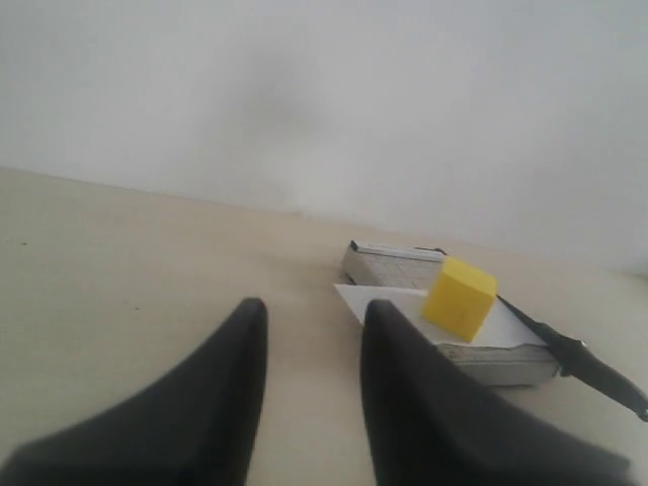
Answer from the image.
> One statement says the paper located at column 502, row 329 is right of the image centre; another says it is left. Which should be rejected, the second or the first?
the second
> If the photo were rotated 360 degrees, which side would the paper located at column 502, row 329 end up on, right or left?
right
